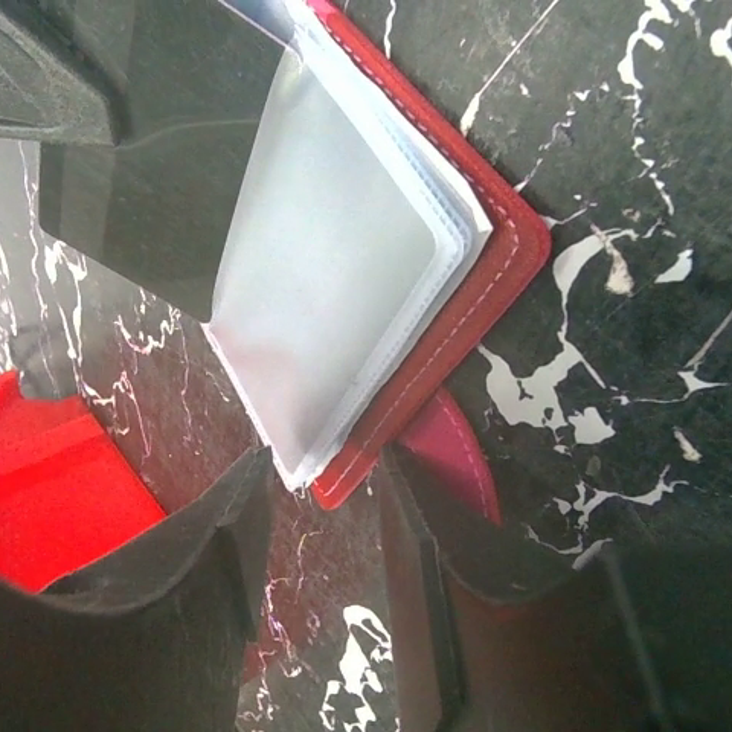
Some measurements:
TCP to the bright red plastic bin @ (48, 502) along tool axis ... 6.4 cm.
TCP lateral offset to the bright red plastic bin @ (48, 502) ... Left by 12.4 cm.
